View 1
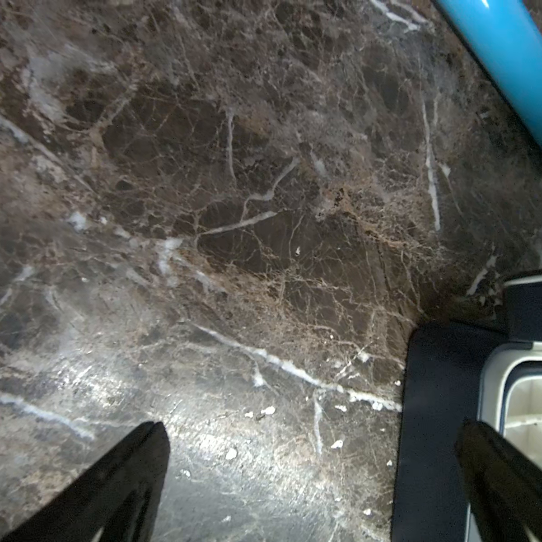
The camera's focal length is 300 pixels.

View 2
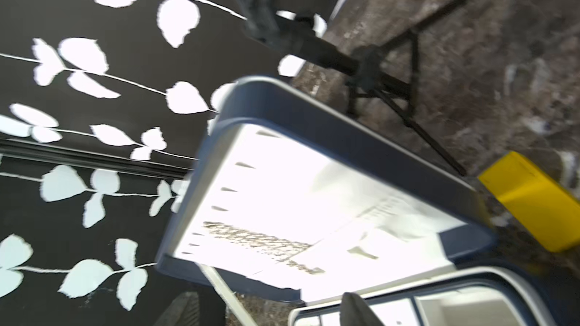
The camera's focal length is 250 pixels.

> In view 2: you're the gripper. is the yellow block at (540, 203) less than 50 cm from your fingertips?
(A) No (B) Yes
B
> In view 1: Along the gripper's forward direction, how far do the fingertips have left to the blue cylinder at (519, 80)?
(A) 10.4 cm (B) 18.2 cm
B
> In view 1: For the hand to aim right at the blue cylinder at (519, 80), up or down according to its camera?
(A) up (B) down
A
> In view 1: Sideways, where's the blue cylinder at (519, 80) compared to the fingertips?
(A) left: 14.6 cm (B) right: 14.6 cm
B
